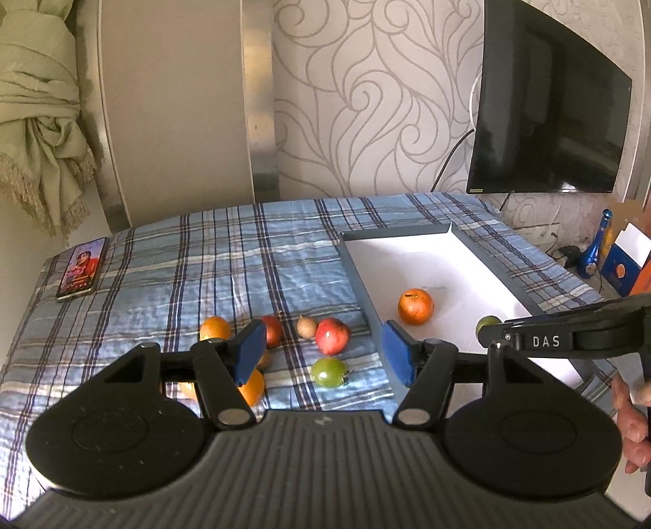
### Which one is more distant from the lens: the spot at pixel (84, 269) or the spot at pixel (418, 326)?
The spot at pixel (84, 269)

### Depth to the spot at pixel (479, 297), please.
337 millimeters

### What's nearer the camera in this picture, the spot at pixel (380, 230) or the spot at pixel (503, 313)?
The spot at pixel (503, 313)

